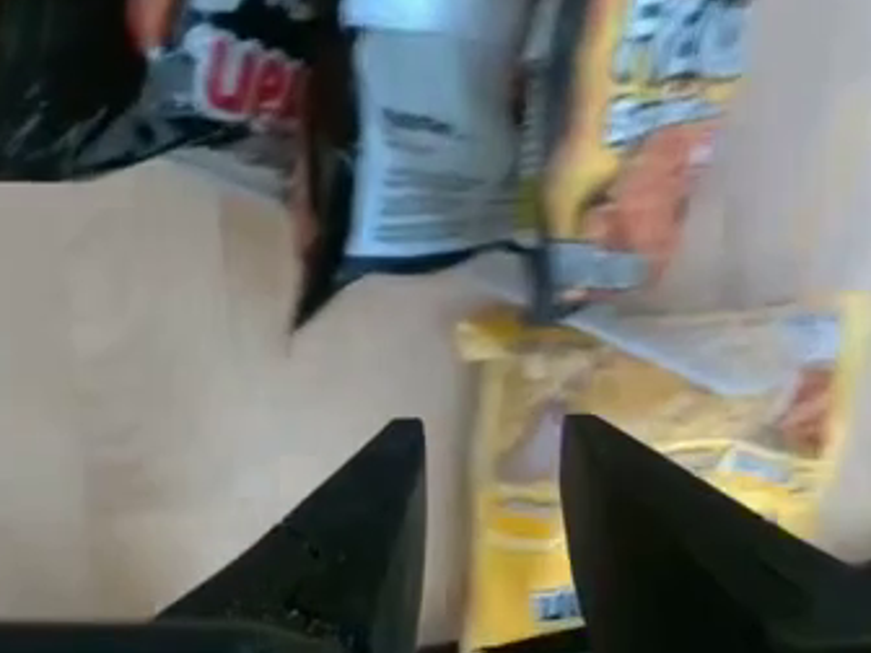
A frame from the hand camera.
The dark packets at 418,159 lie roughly 2.3 inches from the fingertips.
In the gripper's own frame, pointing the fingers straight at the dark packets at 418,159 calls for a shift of 0.4 inches left and 1.1 inches up.
